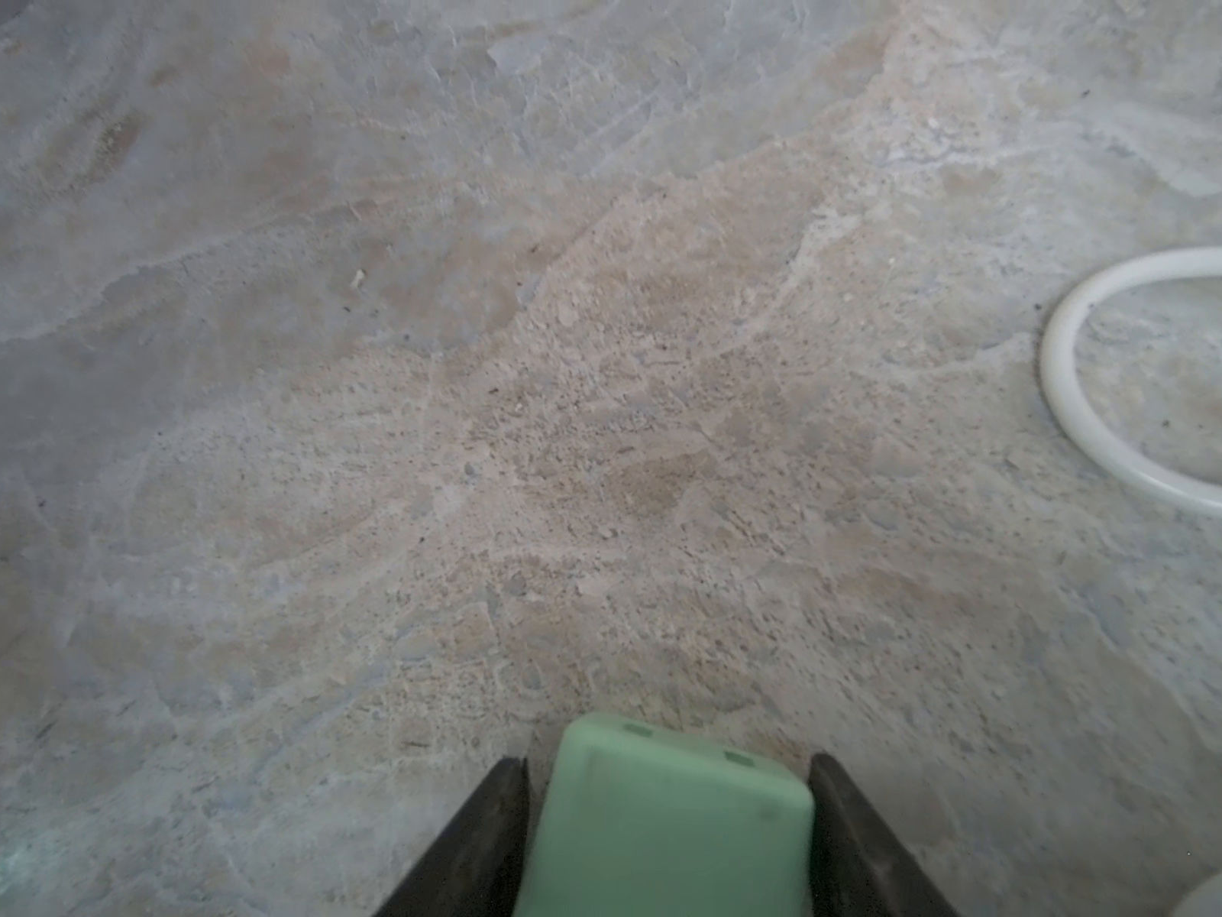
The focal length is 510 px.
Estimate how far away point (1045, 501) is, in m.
0.109
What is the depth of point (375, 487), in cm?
12.0
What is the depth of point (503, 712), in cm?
10.5
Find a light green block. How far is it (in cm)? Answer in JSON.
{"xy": [677, 823], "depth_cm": 7.6}
